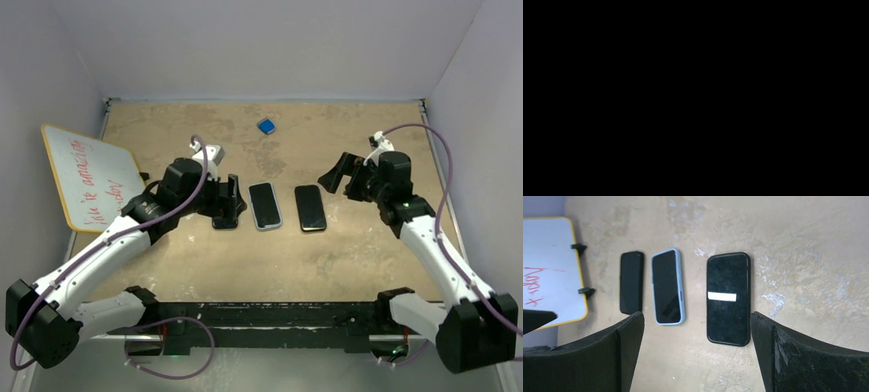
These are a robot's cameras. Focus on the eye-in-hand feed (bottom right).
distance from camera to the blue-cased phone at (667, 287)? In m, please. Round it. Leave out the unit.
0.36
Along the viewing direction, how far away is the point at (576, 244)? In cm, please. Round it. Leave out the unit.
54
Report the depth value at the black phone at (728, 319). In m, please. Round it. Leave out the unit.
0.29
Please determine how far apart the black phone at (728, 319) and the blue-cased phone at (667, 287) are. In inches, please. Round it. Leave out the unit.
6
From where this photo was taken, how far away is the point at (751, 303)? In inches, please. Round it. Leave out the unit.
11
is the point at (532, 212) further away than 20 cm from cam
yes
